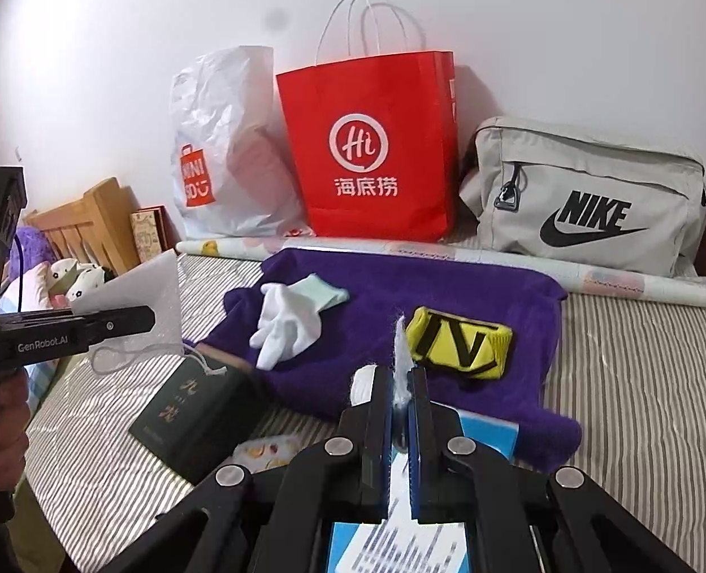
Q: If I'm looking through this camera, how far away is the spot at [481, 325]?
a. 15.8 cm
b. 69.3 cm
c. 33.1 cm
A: c
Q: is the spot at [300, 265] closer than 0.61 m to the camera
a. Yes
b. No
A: a
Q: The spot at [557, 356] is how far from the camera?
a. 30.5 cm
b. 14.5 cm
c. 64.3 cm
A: a
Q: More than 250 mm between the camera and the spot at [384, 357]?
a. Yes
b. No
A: a
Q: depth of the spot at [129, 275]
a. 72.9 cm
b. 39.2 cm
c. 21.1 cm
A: c
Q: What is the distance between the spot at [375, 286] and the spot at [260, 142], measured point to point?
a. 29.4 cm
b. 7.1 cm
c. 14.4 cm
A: a
